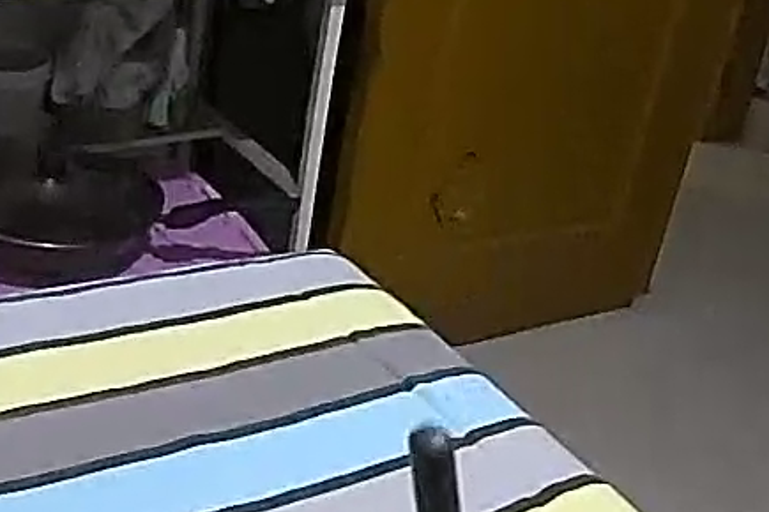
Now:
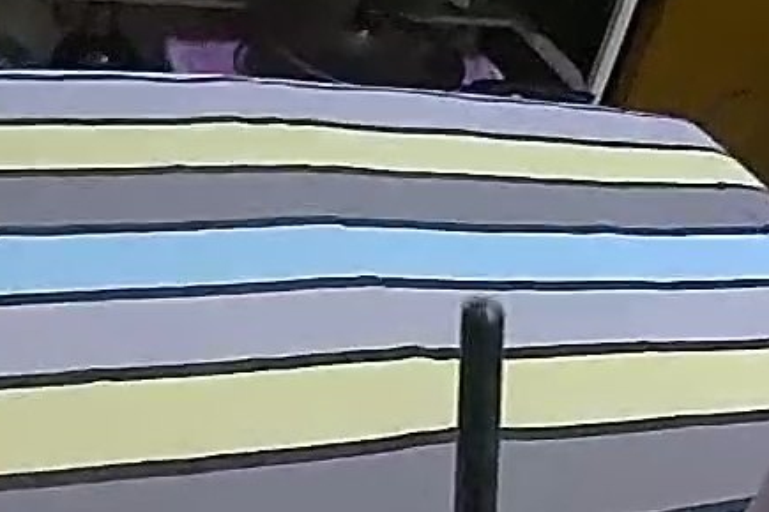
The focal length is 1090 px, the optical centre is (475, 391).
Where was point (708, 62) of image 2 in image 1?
[427, 132]
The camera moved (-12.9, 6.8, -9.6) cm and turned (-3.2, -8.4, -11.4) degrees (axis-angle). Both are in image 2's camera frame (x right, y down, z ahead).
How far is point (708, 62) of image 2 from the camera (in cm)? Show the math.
Same point in image 1: (427, 132)
Lens distortion: too large to triangulate
Depth by eye ≈ 173.8 cm
